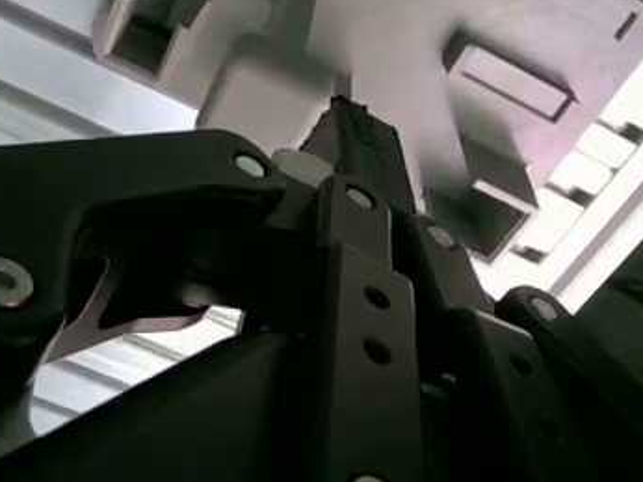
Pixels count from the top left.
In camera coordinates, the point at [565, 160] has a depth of 35.3 centimetres.
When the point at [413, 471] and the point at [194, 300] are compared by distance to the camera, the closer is the point at [413, 471].
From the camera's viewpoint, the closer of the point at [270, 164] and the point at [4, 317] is the point at [4, 317].
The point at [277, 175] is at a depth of 12.6 centimetres.
